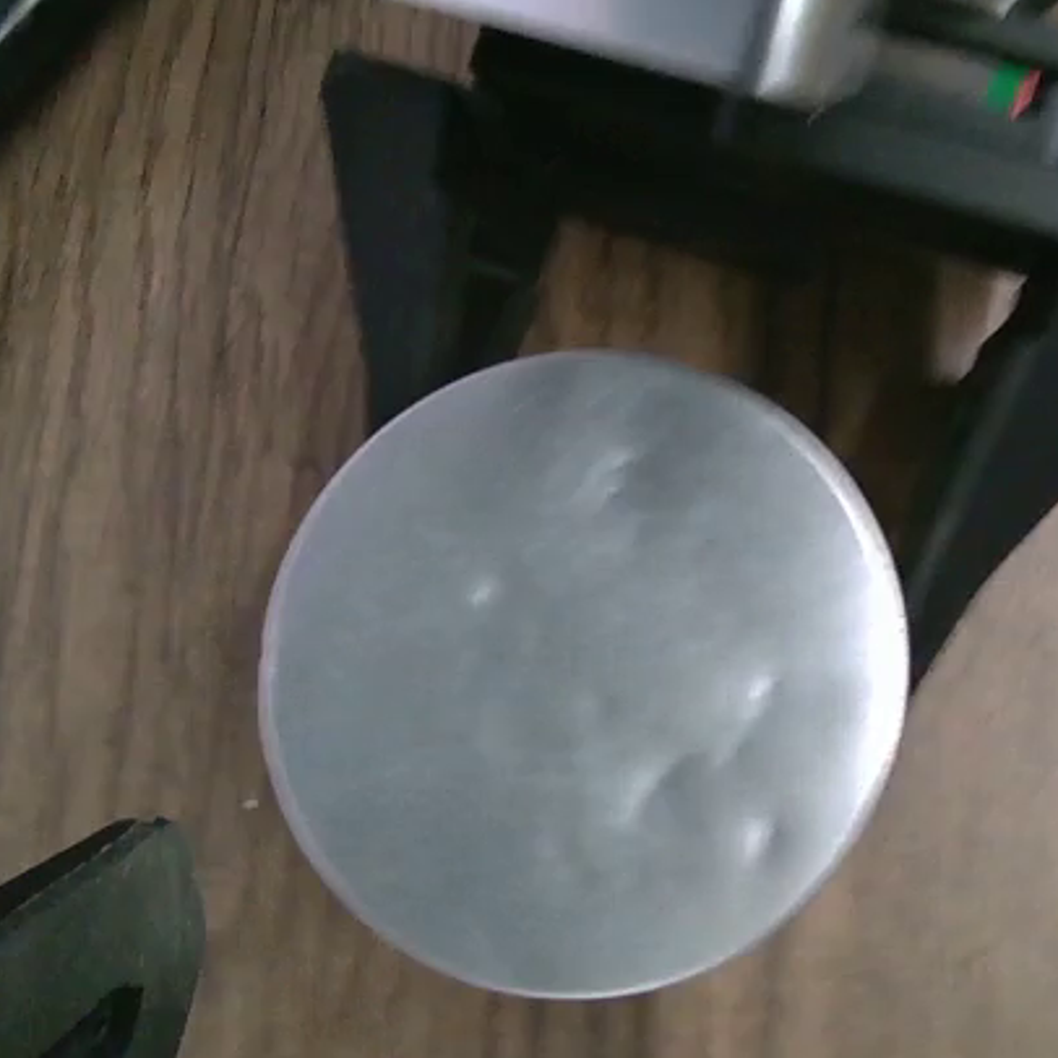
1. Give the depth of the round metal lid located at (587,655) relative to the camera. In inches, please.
About 5.1 in.
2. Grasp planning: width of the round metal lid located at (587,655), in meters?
About 0.082 m.
